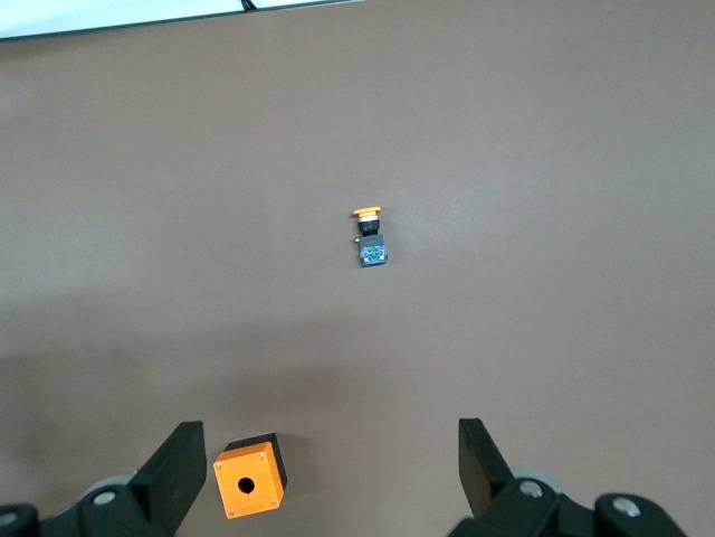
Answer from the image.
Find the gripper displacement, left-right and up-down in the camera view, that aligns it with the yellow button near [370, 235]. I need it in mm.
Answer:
29 mm to the right, 57 mm up
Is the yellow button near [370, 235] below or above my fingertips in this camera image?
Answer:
above
